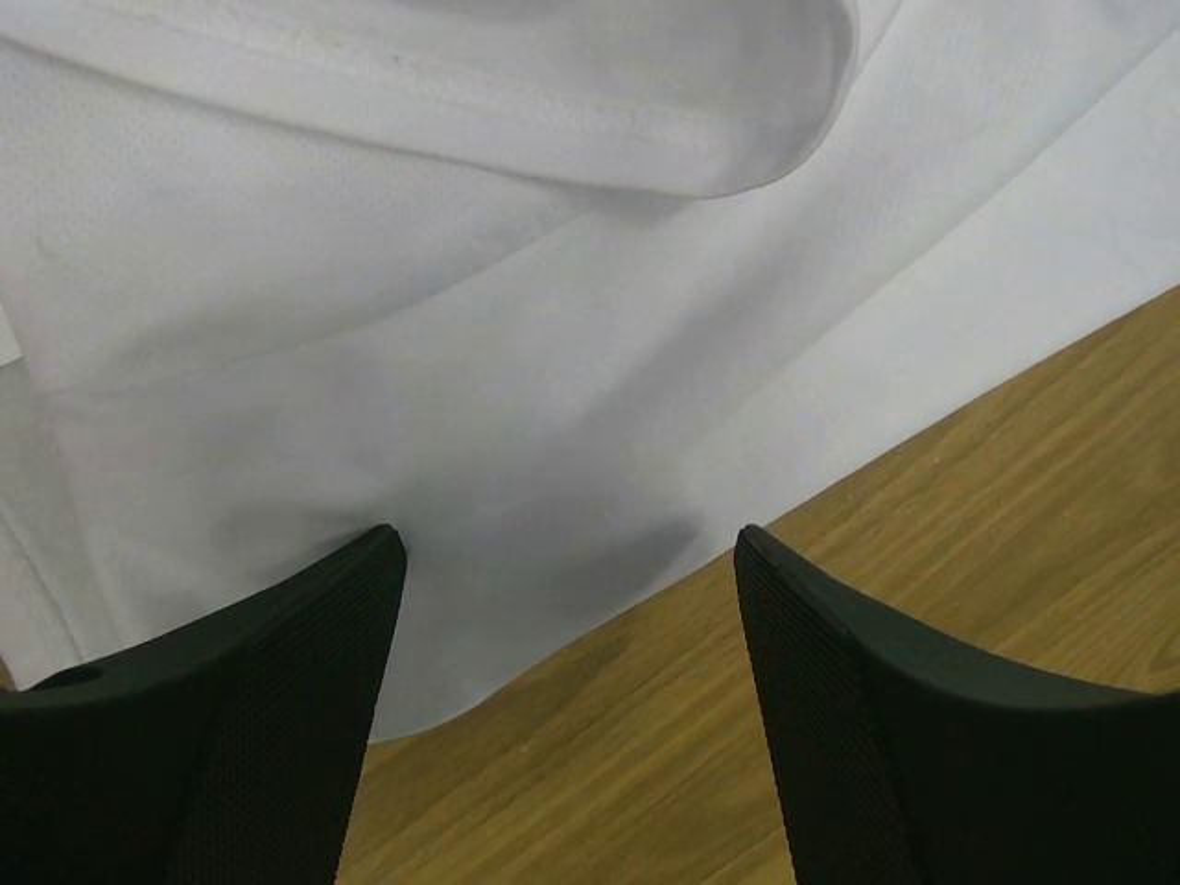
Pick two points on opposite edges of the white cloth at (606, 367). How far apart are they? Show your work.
Physical size ≈ 21.9 cm
Edges: (30, 367), (1022, 367)
Size in the image = 1022 − 30 = 992 px
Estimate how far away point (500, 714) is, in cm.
17.3
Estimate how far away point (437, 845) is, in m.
0.178
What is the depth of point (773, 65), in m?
0.142
